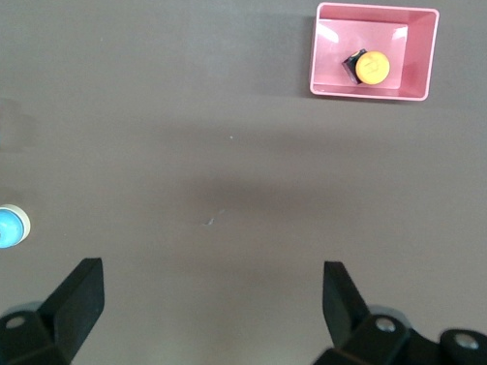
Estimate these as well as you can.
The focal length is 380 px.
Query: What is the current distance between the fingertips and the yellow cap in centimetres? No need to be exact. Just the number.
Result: 35
